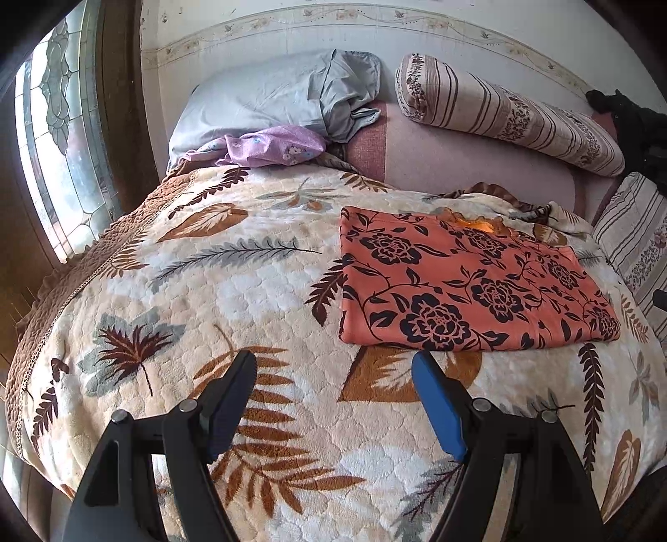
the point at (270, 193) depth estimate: 49.5 centimeters.
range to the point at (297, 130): 50.8 centimeters.
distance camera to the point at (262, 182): 52.4 centimeters.
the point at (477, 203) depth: 51.9 centimeters.
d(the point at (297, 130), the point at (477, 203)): 45.7 centimeters.
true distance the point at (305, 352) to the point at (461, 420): 18.6 centimeters.
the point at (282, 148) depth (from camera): 49.4 centimeters.
